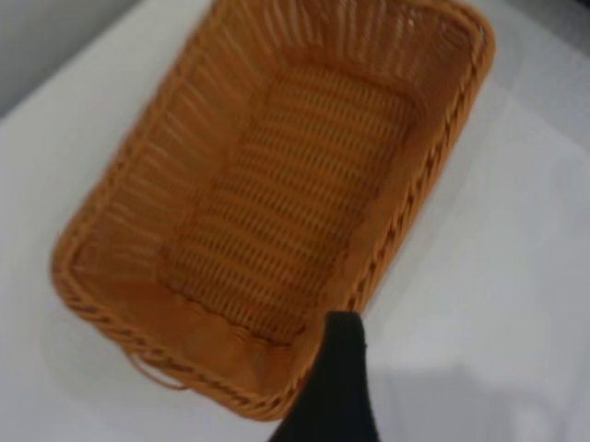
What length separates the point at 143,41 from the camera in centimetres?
51.3

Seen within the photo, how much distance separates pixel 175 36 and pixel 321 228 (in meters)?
0.228

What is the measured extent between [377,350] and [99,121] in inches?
12.15

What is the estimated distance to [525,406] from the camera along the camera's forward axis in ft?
1.289

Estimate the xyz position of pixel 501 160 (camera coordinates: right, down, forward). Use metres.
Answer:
(0.154, -0.051, 0.435)

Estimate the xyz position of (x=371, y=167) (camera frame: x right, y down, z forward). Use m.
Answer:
(0.054, -0.047, 0.436)

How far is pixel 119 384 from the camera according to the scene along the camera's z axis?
435 mm

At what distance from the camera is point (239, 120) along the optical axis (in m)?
0.462

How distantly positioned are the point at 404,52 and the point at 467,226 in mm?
140

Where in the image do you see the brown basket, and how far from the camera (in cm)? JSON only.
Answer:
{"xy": [277, 193], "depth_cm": 44.4}

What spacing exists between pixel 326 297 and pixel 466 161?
0.156 meters

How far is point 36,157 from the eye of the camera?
0.499 m

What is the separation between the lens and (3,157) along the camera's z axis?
50.3 cm

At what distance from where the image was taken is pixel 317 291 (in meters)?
0.420

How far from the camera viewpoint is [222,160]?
1.504 ft
